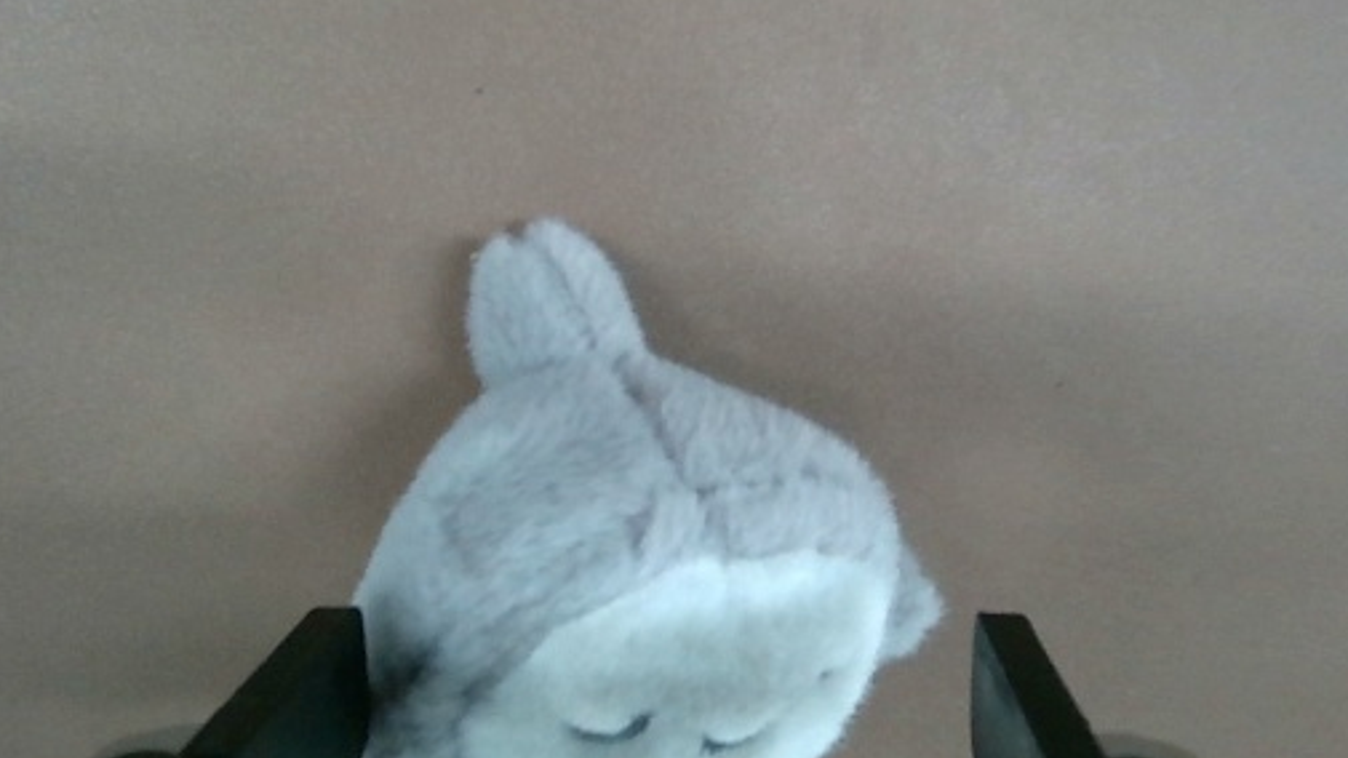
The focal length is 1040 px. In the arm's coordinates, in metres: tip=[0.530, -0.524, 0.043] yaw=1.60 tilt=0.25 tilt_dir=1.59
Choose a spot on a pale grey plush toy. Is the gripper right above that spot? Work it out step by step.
Pale grey plush toy: pixel (639, 591)
Where the gripper would land: (669, 672)
Offset right in the image ≈ -0.007 m
Offset up in the image ≈ 0.022 m
Image right, in the arm's axes = (cos(yaw), sin(yaw)) = (cos(1.60), sin(1.60)) = (-0.029, 1.000)
Image up, in the arm's axes = (-sin(yaw), cos(yaw)) = (-1.000, -0.029)
Move = offset right × image right + offset up × image up = -0.007 × (-0.029, 1.000) + 0.022 × (-1.000, -0.029) = (-0.022, -0.008) m
Goal = tip + move = (0.530, -0.524) + (-0.022, -0.008) = (0.508, -0.532) m
Distance to move = √((-0.022)² + (-0.008)²) = 0.023 m
Lined up (within 0.02 m)? 0.023 ≥ 0.02, so no
